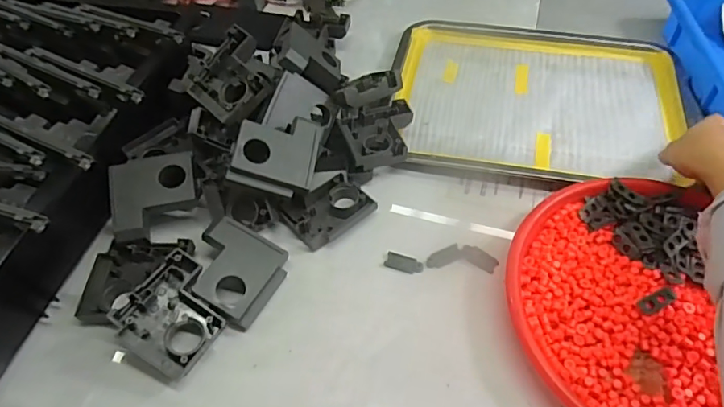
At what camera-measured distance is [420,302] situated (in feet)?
1.421

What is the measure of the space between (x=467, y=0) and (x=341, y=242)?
465 mm

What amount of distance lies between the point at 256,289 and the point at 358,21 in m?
0.441

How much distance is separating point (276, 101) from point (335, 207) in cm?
12.3

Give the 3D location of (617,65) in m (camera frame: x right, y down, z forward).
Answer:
(0.332, -0.179, 0.609)

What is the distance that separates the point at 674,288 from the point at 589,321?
0.278 feet

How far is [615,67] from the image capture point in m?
0.606

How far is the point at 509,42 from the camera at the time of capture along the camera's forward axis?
2.153 feet

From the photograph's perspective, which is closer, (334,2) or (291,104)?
(291,104)

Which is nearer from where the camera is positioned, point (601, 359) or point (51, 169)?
point (601, 359)

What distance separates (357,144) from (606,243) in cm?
26.1

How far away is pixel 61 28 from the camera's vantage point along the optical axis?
54.4 cm

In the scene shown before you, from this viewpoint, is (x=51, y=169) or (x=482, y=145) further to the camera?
(x=482, y=145)

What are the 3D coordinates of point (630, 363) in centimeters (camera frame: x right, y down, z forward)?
(21.9, 13.0, 38.6)

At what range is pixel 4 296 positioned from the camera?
43.9cm

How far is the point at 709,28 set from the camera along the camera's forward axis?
0.623 m

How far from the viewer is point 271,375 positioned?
0.409 meters

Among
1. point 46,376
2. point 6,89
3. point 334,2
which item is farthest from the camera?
point 334,2

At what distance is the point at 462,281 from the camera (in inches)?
17.36

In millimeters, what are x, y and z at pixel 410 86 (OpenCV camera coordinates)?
(62, -149, 610)

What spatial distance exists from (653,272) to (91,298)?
496mm

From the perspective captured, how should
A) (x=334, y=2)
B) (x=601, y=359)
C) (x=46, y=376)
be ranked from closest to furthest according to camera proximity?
1. (x=601, y=359)
2. (x=46, y=376)
3. (x=334, y=2)

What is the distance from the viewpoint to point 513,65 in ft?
2.039
